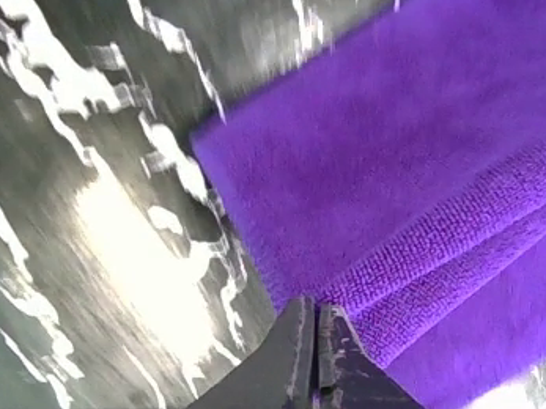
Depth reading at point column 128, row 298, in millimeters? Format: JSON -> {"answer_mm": 251}
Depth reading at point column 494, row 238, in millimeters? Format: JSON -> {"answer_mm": 155}
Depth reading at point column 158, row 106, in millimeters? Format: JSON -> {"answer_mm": 235}
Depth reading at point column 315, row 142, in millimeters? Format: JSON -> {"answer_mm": 228}
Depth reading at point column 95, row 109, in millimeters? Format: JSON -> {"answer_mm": 232}
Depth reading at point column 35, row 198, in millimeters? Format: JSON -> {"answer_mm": 237}
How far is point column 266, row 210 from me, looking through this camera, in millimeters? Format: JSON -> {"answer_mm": 216}
